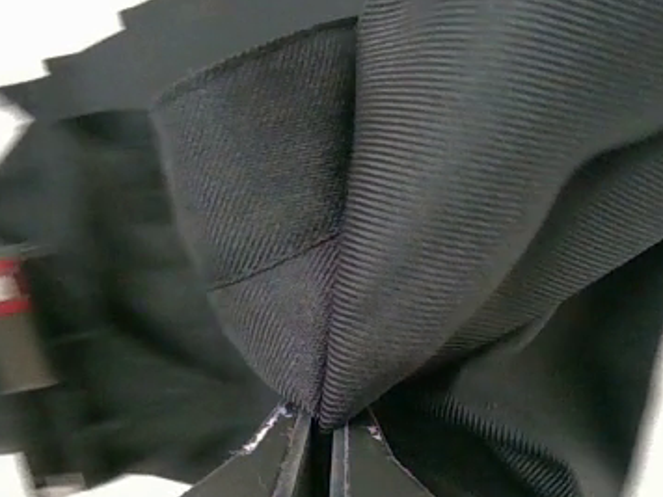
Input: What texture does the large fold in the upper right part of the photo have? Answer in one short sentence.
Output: It has fine, closely spaced ribs.
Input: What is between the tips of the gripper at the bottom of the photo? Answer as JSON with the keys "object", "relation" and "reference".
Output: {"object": "dark fabric", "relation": "between", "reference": "gripper tips"}
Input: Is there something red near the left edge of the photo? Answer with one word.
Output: Yes
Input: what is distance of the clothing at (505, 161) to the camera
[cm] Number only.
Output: 12.0
